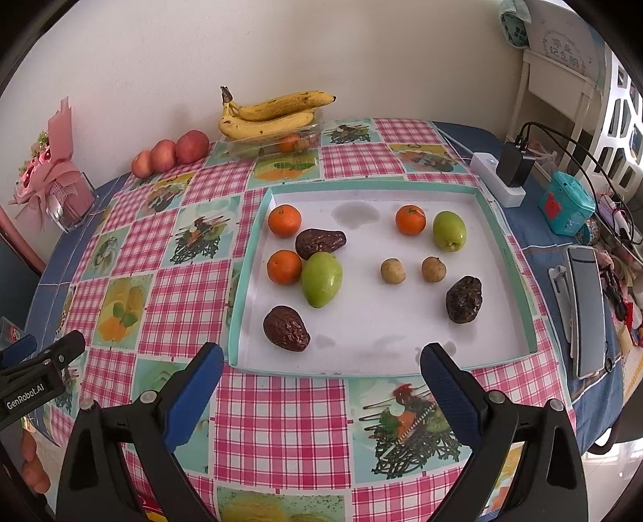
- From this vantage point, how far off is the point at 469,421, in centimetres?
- Approximately 5.9 cm.
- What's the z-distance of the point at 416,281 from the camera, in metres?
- I'd say 0.245 m.
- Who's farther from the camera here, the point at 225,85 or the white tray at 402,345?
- That would be the point at 225,85.
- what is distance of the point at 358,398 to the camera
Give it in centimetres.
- About 19.4 cm from the camera.
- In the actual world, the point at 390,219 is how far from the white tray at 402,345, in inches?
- It's about 6.2 in.
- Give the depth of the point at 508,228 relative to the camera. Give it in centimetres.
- It's 27.5 cm away.
